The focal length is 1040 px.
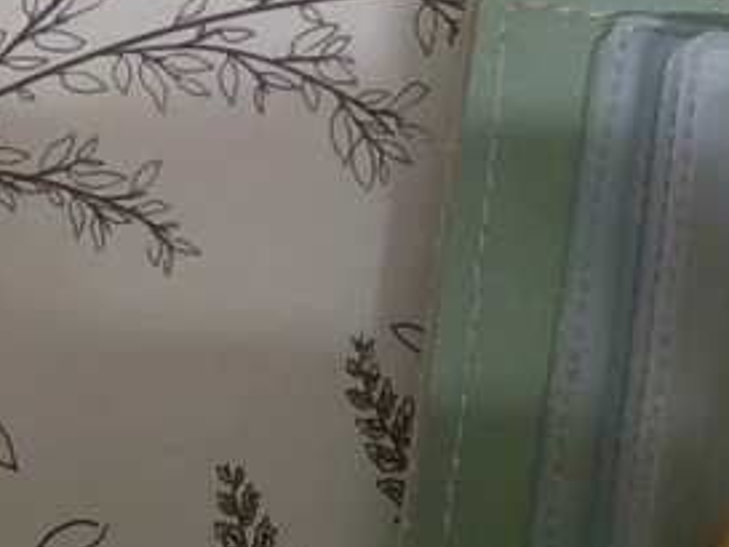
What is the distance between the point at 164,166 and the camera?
102 millimetres

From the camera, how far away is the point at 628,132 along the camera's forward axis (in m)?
0.10

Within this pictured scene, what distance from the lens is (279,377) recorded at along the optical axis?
0.10m

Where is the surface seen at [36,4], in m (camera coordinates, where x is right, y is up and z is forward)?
(-0.033, 0.027, 0.100)

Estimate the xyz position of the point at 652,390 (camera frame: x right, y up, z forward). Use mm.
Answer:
(27, -11, 101)

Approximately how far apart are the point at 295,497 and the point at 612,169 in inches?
1.73

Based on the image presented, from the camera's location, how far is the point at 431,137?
0.346 feet

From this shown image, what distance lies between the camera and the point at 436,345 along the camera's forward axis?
0.10m

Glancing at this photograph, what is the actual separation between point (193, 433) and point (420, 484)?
2.3cm

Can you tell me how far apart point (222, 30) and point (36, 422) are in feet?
0.14

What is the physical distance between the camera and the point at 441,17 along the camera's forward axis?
0.10 metres

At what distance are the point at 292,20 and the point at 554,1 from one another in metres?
0.03

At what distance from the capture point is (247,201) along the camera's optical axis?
0.10 metres

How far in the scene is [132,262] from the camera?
0.335 feet

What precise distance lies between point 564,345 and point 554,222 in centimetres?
1.2

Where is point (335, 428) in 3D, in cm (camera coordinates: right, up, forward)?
(-0.3, -1.5, 10.5)

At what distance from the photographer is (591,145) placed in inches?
3.94
